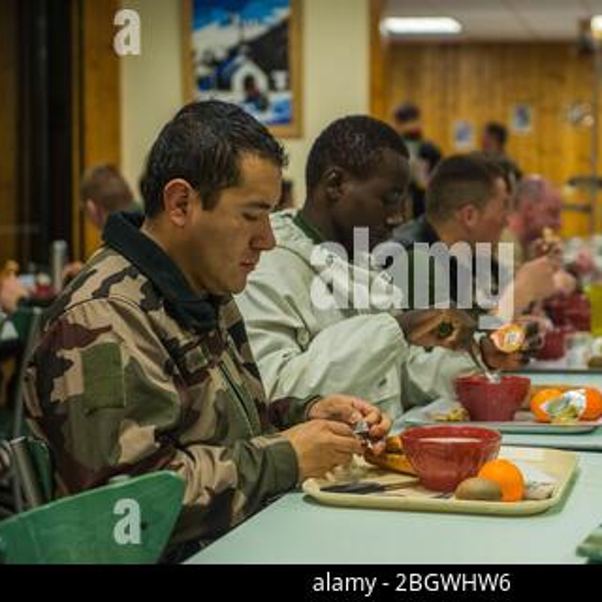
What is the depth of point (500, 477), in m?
1.454
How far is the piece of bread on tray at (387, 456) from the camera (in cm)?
163.3
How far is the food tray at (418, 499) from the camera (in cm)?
147.5
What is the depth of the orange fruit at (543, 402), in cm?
202.9
